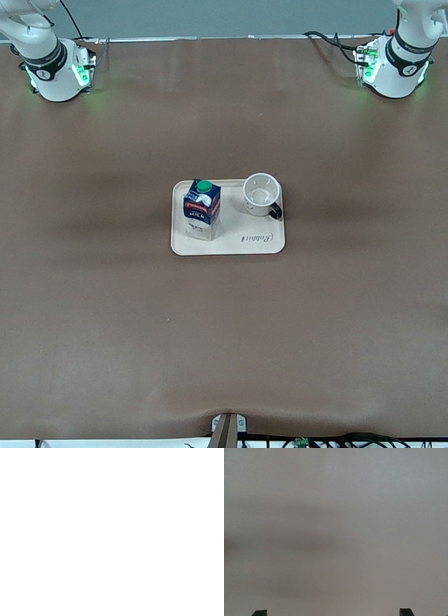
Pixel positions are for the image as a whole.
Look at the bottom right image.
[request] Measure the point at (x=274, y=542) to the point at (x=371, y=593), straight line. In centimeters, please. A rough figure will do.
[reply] Roughly 31cm
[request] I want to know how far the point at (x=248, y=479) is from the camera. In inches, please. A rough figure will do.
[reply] Roughly 23in
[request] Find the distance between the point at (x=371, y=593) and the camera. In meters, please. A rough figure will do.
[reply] Roughly 0.64m
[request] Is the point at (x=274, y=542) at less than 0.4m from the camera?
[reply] Nope
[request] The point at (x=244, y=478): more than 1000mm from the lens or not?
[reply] Nope
